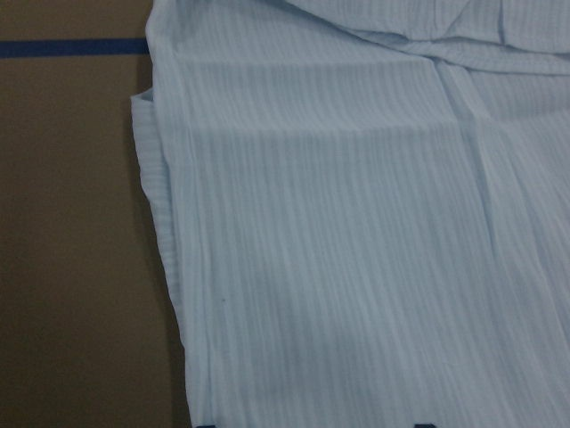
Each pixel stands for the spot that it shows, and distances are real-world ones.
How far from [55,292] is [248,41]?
0.518 ft

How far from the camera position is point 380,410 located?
0.592 feet

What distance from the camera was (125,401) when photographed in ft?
0.558

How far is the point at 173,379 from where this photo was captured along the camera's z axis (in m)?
0.175

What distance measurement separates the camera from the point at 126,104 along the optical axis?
0.209 meters

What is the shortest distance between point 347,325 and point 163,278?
0.086 meters

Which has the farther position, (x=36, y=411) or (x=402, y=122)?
(x=402, y=122)

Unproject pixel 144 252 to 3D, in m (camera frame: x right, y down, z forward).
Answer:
(-0.064, 0.016, 0.188)

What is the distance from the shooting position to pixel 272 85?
8.65 inches

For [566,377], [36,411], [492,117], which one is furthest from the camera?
[492,117]

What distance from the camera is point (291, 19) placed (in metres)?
0.234

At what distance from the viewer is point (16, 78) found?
0.206m

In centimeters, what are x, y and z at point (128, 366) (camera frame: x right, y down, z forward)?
(-6.6, 6.3, 17.4)

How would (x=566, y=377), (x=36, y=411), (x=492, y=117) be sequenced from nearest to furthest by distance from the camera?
(x=36, y=411) → (x=566, y=377) → (x=492, y=117)

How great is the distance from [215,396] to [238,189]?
0.093 meters

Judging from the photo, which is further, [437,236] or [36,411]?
[437,236]

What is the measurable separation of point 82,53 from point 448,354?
23.4 centimetres

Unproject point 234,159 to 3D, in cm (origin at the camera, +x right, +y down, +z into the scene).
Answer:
(-2.5, -2.9, 20.6)

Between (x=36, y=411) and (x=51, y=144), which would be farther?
(x=51, y=144)

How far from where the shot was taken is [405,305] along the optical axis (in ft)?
0.643

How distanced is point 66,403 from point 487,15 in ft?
0.989

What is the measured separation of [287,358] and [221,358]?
0.093 ft

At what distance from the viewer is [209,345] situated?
0.178 metres
